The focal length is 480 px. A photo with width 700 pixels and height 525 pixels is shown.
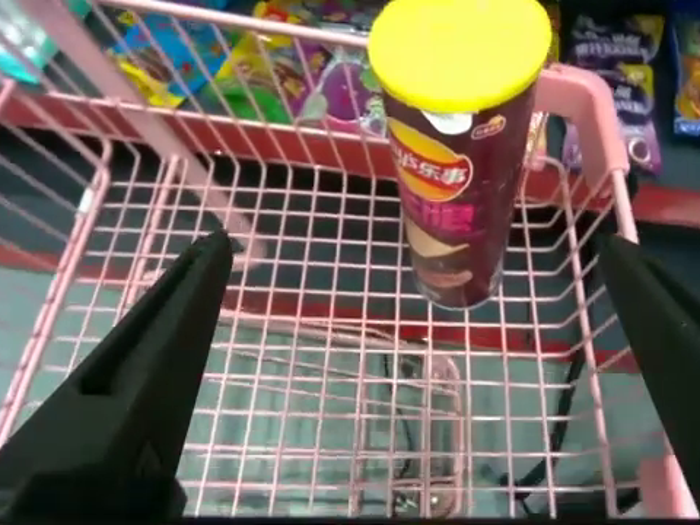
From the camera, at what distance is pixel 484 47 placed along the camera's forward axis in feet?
0.575

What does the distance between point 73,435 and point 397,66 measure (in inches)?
6.26

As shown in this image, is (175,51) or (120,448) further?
(175,51)

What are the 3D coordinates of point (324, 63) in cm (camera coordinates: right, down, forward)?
(-2.8, -23.3, 56.1)

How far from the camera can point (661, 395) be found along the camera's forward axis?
0.308 ft

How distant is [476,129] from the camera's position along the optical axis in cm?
18.0

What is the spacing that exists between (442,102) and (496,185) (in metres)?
0.060

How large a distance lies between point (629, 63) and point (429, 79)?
52.0 centimetres

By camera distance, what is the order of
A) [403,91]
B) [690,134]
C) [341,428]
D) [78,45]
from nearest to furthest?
[403,91], [78,45], [690,134], [341,428]

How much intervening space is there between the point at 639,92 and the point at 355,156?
34.4cm

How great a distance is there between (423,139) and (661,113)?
1.594 feet

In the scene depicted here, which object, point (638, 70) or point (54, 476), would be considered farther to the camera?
point (638, 70)

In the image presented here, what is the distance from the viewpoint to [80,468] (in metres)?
0.067

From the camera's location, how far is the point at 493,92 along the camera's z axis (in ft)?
0.547

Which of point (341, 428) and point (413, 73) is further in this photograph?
point (341, 428)

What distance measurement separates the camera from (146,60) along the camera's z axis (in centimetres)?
56.3

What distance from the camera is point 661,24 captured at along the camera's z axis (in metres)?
0.570

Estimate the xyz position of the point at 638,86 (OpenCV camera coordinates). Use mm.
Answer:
(341, -208, 536)

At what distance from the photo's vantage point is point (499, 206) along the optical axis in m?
0.235

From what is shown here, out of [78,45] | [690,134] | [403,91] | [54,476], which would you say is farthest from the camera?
[690,134]

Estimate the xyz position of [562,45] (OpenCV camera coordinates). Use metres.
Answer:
(0.273, -0.278, 0.590)

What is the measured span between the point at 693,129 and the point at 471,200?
1.407 feet

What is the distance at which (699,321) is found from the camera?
9.0 cm
